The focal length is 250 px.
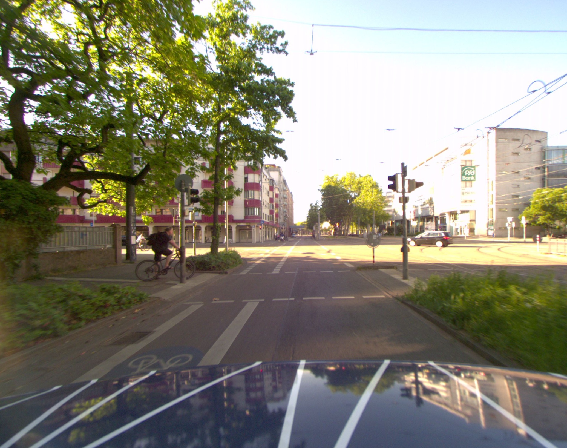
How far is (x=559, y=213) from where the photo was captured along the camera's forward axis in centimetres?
4637

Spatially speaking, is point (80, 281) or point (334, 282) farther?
point (80, 281)

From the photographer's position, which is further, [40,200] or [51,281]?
[51,281]

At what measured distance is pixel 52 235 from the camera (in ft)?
28.3

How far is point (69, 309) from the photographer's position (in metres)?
4.29

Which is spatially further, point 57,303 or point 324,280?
point 324,280

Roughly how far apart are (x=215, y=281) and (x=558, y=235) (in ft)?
242

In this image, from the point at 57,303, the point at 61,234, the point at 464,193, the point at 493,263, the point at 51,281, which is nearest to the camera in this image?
the point at 57,303

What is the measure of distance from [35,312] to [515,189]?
75.9 metres

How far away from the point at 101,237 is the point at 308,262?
957cm

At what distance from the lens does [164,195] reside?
46.6 ft

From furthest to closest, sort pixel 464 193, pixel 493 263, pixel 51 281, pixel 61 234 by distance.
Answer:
pixel 464 193, pixel 493 263, pixel 61 234, pixel 51 281

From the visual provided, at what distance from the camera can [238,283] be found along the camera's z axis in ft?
28.5

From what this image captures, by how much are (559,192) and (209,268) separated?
70716 mm

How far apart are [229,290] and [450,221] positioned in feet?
254

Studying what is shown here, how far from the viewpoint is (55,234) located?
28.6 ft

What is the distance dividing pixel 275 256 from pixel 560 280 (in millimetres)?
14757

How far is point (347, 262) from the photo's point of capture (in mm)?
13157

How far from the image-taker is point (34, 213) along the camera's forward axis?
7693 millimetres

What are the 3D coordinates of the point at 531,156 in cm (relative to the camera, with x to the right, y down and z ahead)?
(5763, -1570, 5397)

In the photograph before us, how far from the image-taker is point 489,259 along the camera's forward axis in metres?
13.0

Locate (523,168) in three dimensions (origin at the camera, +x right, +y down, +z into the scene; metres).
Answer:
(55.27, -12.71, 53.55)

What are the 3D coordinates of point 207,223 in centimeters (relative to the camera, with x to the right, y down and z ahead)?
(-1236, 6, 4246)
